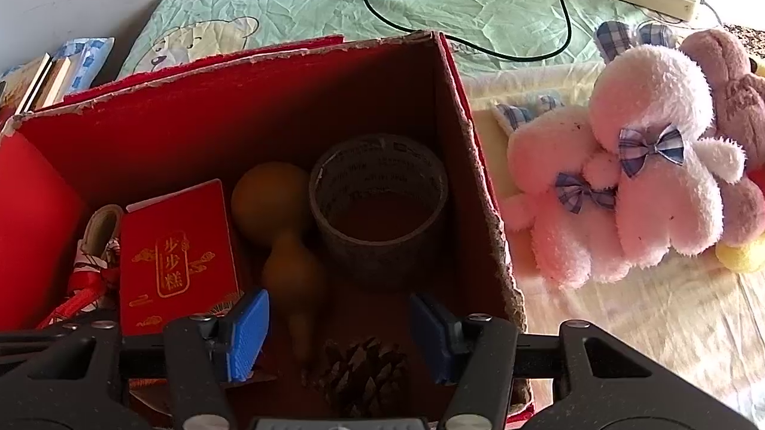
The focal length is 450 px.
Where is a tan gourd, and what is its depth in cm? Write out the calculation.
Pixel: (267, 203)
Opposite edges: (264, 163), (304, 380)
Size in the image = sqrt((304 - 264)^2 + (380 - 163)^2) = 221 px
True size ≈ 13.9 cm
Distance from the camera = focal length * true size / size in the image = 450 * 13.9 / 221 = 28.3 cm
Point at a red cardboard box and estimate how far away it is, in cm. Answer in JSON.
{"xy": [188, 127], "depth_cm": 27.2}
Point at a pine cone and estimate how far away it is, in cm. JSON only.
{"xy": [364, 378], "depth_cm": 20.2}
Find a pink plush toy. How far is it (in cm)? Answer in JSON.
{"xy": [570, 219], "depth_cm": 24.8}
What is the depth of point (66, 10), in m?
0.614
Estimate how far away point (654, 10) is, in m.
0.416
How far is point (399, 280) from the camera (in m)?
0.263
